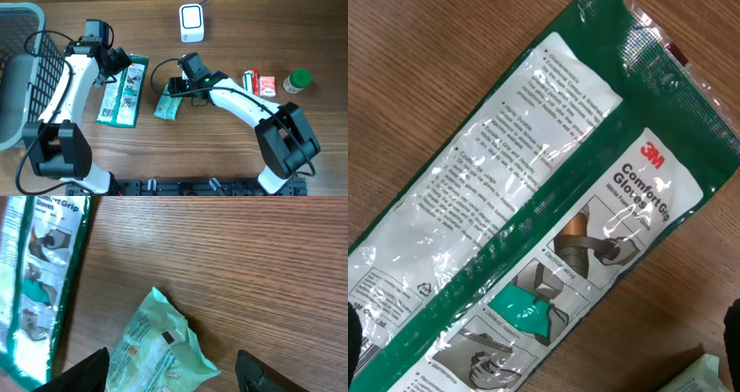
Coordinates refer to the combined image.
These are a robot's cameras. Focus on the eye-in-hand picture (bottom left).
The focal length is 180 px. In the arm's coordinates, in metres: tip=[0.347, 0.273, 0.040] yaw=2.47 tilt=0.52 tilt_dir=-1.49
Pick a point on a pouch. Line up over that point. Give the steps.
Pouch: pixel (158, 354)
Going straight down, the gripper lands at: (189, 340)
Error right in the picture ≈ -0.020 m
Error up in the picture ≈ -0.009 m
Picture right, in the arm's axes = (cos(yaw), sin(yaw)) = (cos(2.47), sin(2.47)) = (-0.783, 0.622)
Picture up, in the arm's axes = (-sin(yaw), cos(yaw)) = (-0.622, -0.783)
Move = error right × picture right + error up × picture up = -0.020 × (-0.783, 0.622) + (-0.009) × (-0.622, -0.783) = (0.021, -0.005) m
New position = tip + move = (0.347, 0.273) + (0.021, -0.005) = (0.368, 0.268) m
Distance to move = √(0.021² + (-0.005)²) = 0.022 m
Lined up before moving (within 0.02 m)? 0.022 ≥ 0.02, so no
